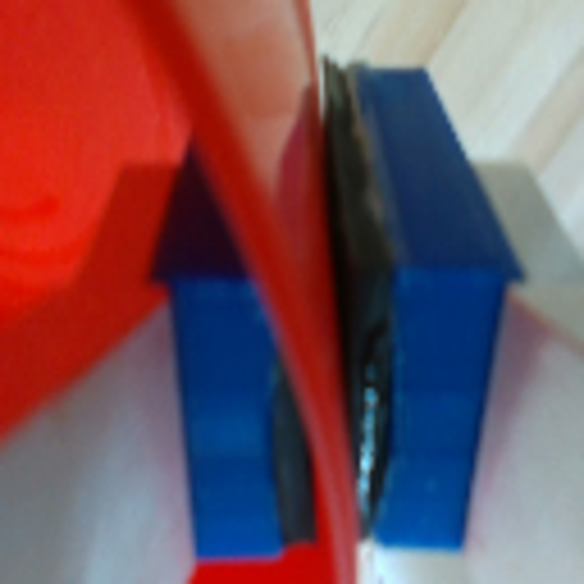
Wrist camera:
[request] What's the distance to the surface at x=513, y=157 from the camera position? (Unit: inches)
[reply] 12.5 in or so.
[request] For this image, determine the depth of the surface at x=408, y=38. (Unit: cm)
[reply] Roughly 26.5 cm from the viewpoint.
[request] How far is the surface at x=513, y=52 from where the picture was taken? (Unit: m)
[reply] That's 0.287 m.
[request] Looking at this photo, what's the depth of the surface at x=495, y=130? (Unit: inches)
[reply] Roughly 12.1 in.
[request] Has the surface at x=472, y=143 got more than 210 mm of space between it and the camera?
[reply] yes
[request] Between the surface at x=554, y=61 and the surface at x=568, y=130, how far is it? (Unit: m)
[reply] About 0.039 m apart.
